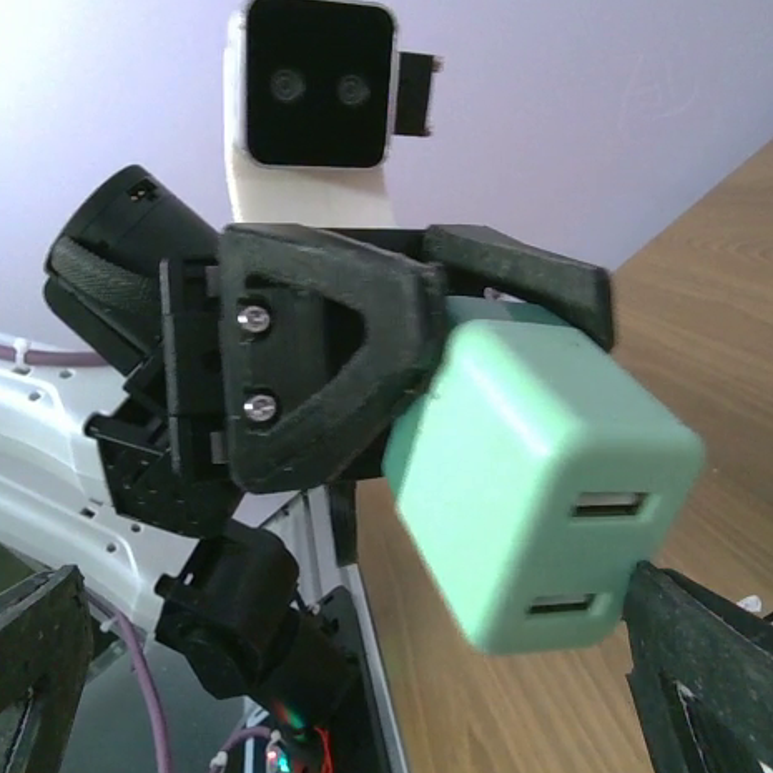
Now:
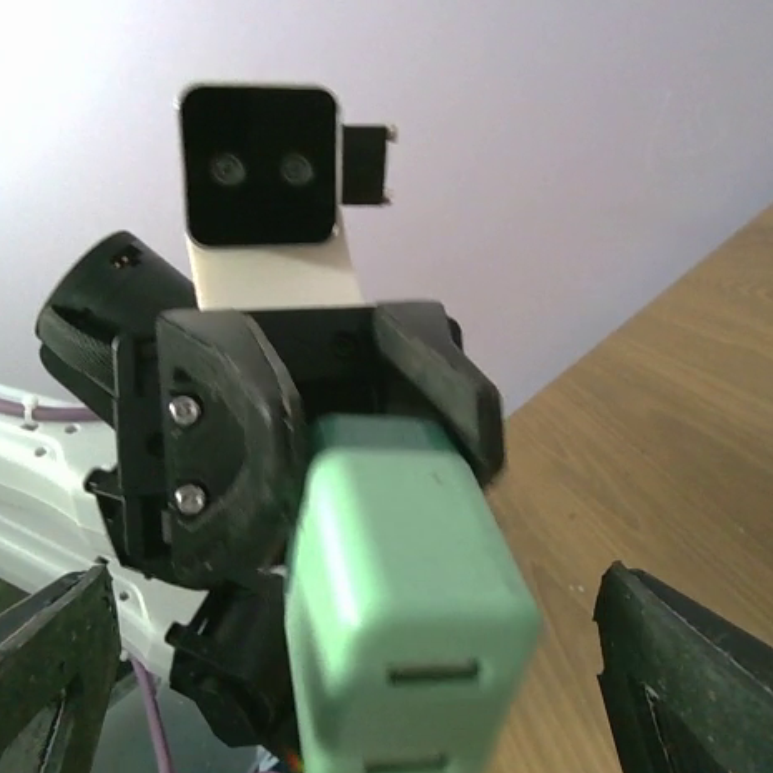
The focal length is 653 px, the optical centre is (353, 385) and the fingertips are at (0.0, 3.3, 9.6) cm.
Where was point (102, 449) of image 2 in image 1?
[100, 394]
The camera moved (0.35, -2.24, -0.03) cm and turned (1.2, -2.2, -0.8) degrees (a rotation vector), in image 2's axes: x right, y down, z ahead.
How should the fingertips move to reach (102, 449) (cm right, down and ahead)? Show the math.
Match in image 1: (100, 394)
Lens distortion: small
With the camera's turn undone = (100, 394) rotated by (-1.2, 2.2, 0.8) degrees = (128, 404)
Shift in y = 404 − 449 = -45 px
Pixels from centre = 404 − 385 = 19 px
Depth = (focal length × move down − pixels from centre × move ahead) / shift = (653 × (-2.24) − 19 × (-0.03)) / (-45) = (-1462.72 − (-0.57)) / (-45) = -1462.15 / (-45) = 32.5 cm
Right of the camera = (x − centre x) × depth / focal length = (102 − 353) × 32.5 / 653 = -12.5 cm
Down from the camera = (y − centre y) × depth / focal length = (449 − 385) × 32.5 / 653 = 3.2 cm
Offset = (right, down, depth) − fingertips = (-12.5, 3.2, 32.5) − (0.0, 3.3, 9.6) = (-12.5, -0.1, 22.9) cm
Would the fingertips close on that exact spot? no
